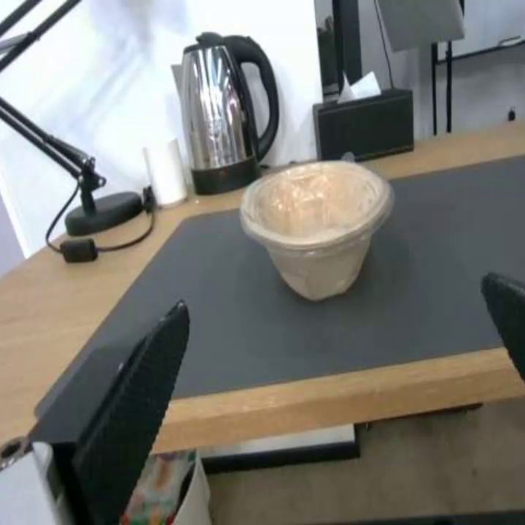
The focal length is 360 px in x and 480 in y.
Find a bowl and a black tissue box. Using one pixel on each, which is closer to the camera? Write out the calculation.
Bowl: at (315, 214), depth ≈ 41.1 cm
Black tissue box: at (370, 128), depth ≈ 70.6 cm
Compare the depths: 41.1 < 70.6
Closer to the camera: bowl
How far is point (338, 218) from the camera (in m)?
0.394
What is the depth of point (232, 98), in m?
0.672
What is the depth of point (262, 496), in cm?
109.5
